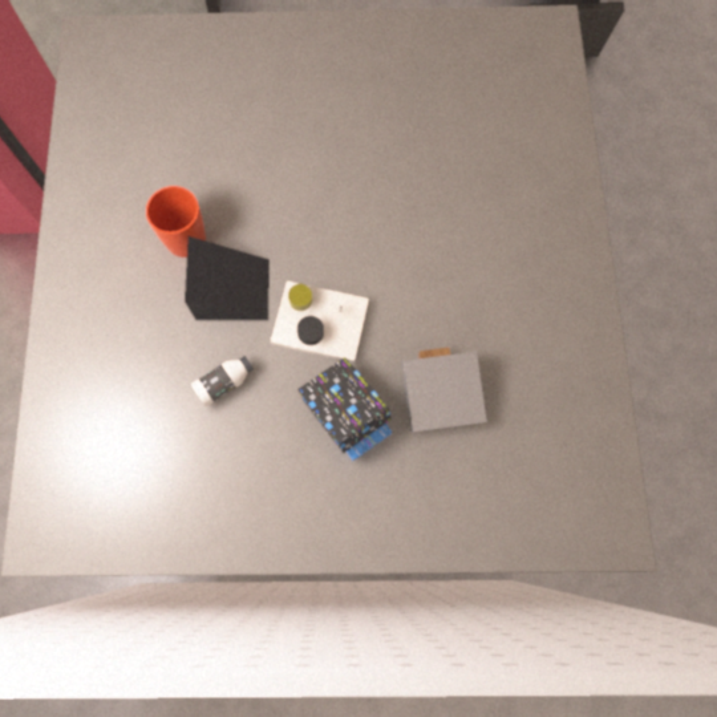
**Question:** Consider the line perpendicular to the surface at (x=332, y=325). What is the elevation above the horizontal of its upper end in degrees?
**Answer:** 90

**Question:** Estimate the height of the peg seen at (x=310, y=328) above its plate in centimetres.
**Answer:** 2.6

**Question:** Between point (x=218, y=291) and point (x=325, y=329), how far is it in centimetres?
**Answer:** 20.4

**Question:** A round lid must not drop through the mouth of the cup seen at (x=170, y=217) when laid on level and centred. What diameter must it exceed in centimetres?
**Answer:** 8.6

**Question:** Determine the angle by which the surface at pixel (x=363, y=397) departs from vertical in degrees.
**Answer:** 72

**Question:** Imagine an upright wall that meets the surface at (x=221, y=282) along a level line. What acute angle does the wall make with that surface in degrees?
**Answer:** 53

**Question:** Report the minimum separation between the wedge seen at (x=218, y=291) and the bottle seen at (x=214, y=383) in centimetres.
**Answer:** 7.4

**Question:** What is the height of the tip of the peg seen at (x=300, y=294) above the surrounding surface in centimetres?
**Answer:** 2.7

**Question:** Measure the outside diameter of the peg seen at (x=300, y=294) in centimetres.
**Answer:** 4.4

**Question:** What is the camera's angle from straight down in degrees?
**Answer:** 16

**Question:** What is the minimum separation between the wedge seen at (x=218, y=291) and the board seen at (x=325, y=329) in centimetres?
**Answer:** 1.7

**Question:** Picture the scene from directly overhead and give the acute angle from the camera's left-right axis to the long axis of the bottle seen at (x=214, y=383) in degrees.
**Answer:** 35

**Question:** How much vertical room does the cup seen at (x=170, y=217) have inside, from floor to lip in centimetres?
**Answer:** 11.4

